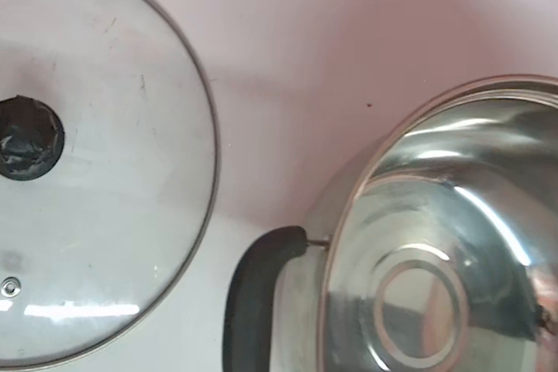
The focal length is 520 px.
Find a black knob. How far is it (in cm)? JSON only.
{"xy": [22, 126], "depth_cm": 28.3}
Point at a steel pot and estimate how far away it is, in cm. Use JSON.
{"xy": [513, 256], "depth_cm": 38.6}
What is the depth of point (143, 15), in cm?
36.1
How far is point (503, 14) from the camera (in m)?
0.43
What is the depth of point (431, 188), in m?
0.38
